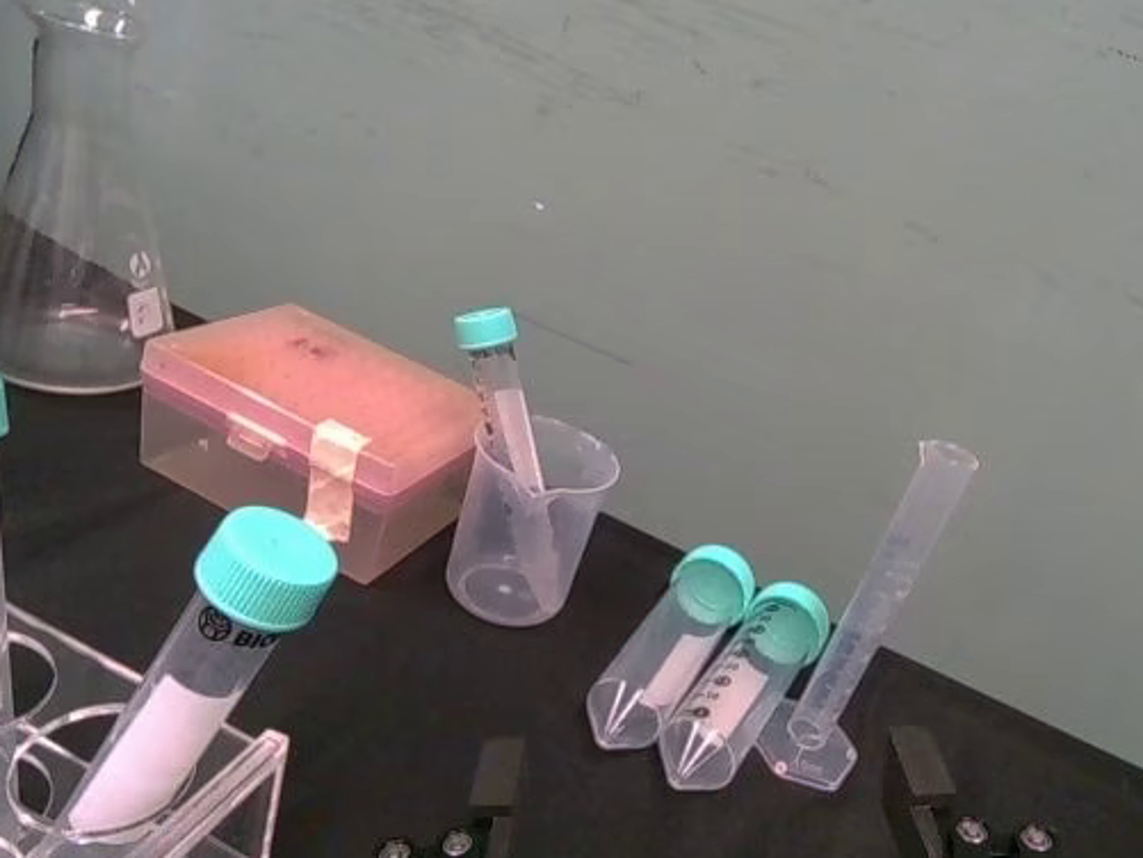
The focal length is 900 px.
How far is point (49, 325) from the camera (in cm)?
36.6
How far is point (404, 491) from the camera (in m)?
0.33
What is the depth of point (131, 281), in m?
0.38
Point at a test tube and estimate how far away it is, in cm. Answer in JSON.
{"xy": [662, 656], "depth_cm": 35.1}
